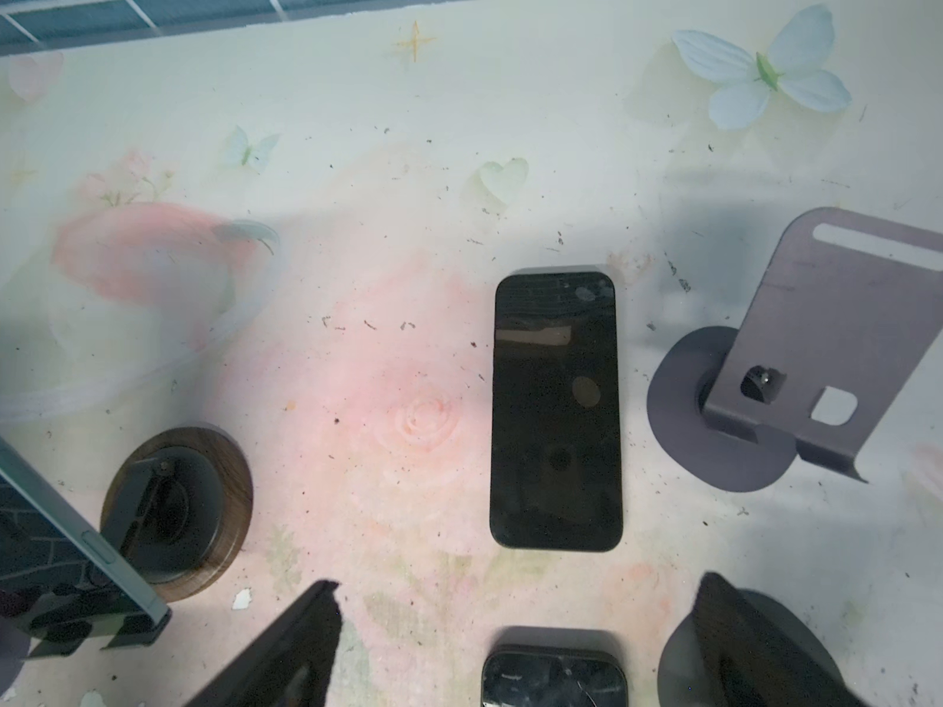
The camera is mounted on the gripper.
**Question:** Pushing a blind up over this picture from the bottom, which disappears first: the black phone near column 557, row 455 or the dark phone near column 526, row 676?
(A) the dark phone (B) the black phone
**Answer:** A

**Question:** To centre the grey stand near column 848, row 315 in view, should the wrist camera pan right or left?
(A) right (B) left
**Answer:** A

**Question:** In a 1x2 grid whose cells are indexed by decreasing x, which cell contains the grey stand near column 848, row 315, column 0 or column 1?
(A) column 1 (B) column 0
**Answer:** B

